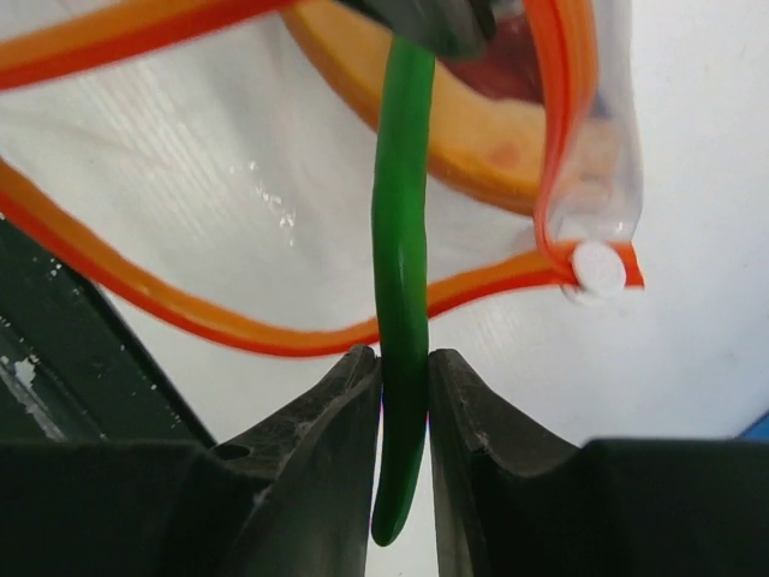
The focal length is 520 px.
How far ahead of the fingertips, along the approach axis, is the red-orange zipper @ (171,305)?
10.3 centimetres
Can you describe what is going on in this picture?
A dark gripper is holding a long, thin green item over an open clear plastic bag with an orange zipper and a white slider. A rounded yellow-orange item and something dark red can be seen at the bag. Everything is above a white surface, with a dark item at the left and a bit of blue at the right edge.
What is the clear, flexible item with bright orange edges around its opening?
A plastic zip-top bag
Does the zip-top bag @ (207,158) sit on the left-hand side of the gripper in this picture?
yes
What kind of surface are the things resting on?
A plain white surface
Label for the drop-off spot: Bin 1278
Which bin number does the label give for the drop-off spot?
Bin 1278
